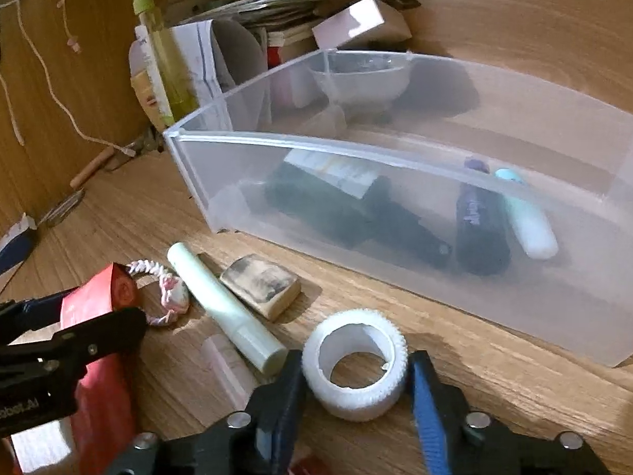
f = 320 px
Starting at the white tape roll and applying the offset to the red pouch twice, on which side of the red pouch do you land, right or left?

left

Suppose a robot labels objects in order along a horizontal pass, and the light blue tube at pixel column 528, row 219 gets an earlier label than the red pouch. Did it start at the left or right?

right

Split the photo with one vertical cut so the light blue tube at pixel column 528, row 219 and the pale green tube at pixel column 247, row 334 land in different parts: is the light blue tube at pixel column 528, row 219 in the left or right part?

right

If a robot told to pick up whichever of the pale green tube at pixel column 247, row 334 or the white tape roll is on the right grabbed the wrong one, which did it grab?

the pale green tube

